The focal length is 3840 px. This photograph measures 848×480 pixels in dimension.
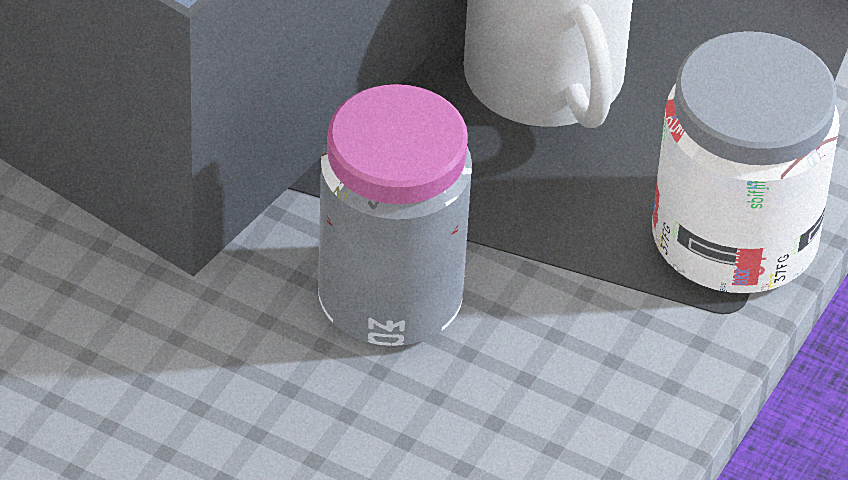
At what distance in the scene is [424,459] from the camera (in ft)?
5.605

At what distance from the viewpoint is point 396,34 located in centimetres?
182.7

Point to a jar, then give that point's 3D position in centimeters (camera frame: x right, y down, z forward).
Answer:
[394, 215], at (-1.3, -1.1, 167.8)

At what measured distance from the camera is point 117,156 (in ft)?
5.740

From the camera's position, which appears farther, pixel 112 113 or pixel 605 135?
pixel 605 135

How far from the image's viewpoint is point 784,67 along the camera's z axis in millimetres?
1731

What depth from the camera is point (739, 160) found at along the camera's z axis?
1708 mm

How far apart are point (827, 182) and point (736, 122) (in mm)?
65

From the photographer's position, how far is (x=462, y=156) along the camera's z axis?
167.9cm

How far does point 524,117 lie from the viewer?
72.45 inches

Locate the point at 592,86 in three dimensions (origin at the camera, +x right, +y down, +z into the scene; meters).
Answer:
(0.078, -0.071, 1.778)

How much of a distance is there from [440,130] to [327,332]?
12.4cm

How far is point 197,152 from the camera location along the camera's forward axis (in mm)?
1713

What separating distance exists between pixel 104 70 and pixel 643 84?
29.1 centimetres

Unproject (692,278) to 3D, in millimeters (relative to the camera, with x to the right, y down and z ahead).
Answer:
(124, 18, 1773)

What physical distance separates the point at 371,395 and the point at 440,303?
0.170 ft

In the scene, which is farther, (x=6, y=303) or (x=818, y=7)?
(x=818, y=7)
